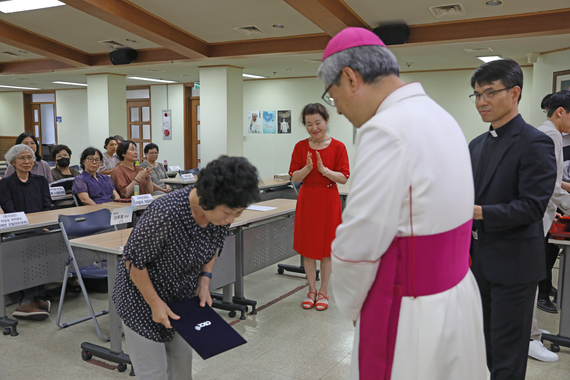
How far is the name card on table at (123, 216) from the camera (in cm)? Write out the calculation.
Edge pixels: (110, 217), (132, 213)
Actual span ≈ 16.3 cm
Span in the image = sqrt((132 - 110)^2 + (217 - 213)^2) = 22 px
Focal length ≈ 440 px
Depth = focal length * actual span / span in the image = 440 * 16.3 / 22 = 326.0 cm
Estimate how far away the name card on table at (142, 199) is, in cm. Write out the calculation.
Edge pixels: (131, 201), (153, 199)
Actual span ≈ 23.3 cm
Span in the image = sqrt((153 - 131)^2 + (201 - 199)^2) = 22 px
Depth = focal length * actual span / span in the image = 440 * 23.3 / 22 = 466.0 cm
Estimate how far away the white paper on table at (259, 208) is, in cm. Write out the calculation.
Edge pixels: (248, 205), (276, 208)
Actual span ≈ 26.4 cm
Span in the image = sqrt((276 - 248)^2 + (208 - 205)^2) = 28 px
Depth = focal length * actual span / span in the image = 440 * 26.4 / 28 = 414.9 cm
